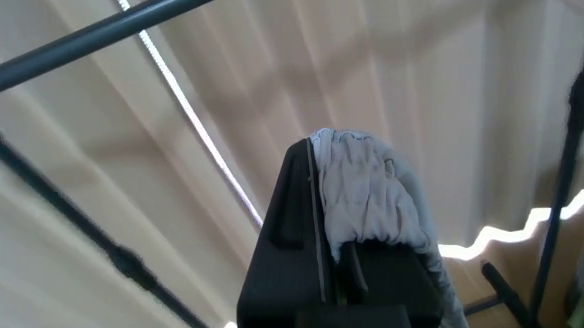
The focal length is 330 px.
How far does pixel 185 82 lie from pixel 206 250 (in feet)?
1.590

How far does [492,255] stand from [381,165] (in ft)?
3.942

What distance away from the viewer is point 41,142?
2.051ft

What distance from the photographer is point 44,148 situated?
2.079 feet

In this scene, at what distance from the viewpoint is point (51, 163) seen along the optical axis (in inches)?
25.83

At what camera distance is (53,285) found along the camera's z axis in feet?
2.908

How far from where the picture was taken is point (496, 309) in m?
0.958

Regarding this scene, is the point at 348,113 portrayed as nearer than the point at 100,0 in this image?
No

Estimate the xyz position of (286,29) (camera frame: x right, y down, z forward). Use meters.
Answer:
(-0.009, -0.245, 0.591)

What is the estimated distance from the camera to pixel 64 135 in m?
0.599

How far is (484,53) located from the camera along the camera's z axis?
663 mm

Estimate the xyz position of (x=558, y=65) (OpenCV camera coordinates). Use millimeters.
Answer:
(617, -228, 737)

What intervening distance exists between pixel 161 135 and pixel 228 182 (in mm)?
175

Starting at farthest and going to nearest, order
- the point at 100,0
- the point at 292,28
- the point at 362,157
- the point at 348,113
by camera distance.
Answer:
1. the point at 348,113
2. the point at 292,28
3. the point at 100,0
4. the point at 362,157

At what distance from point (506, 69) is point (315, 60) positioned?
42.3cm

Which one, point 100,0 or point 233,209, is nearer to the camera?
point 100,0

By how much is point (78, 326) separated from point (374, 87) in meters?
1.130

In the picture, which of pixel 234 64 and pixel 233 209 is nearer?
pixel 234 64

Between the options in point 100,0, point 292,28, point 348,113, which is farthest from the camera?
point 348,113

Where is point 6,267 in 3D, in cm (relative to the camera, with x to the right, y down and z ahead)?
(-71.6, 26.0, 81.6)

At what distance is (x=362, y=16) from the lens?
0.584m

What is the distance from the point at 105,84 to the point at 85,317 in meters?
0.783

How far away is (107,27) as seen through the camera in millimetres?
424
